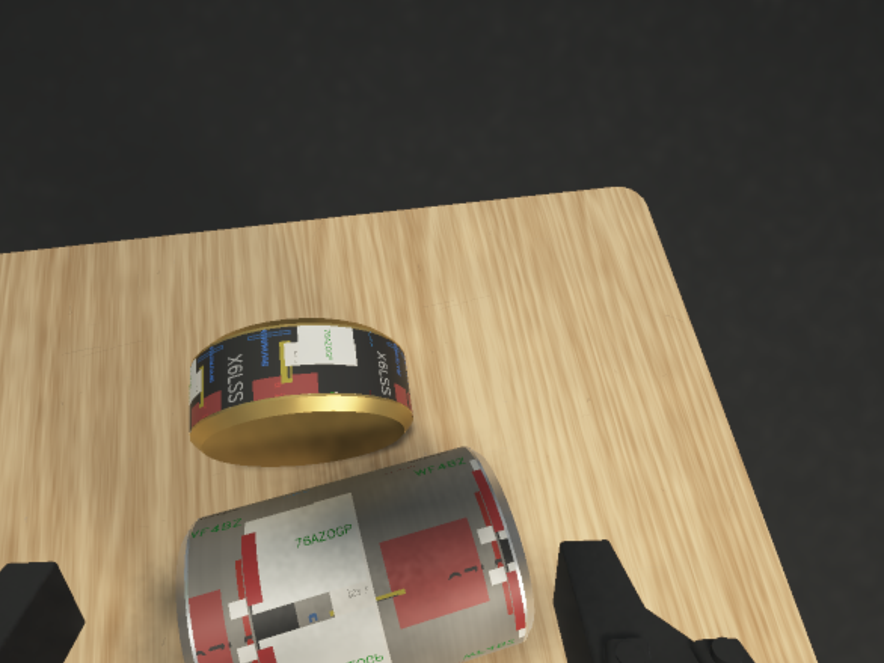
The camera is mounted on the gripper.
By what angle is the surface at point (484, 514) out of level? 10°
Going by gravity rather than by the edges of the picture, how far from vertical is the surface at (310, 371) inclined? 80°
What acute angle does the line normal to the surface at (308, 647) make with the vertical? 27°
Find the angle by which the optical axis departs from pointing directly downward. 25°
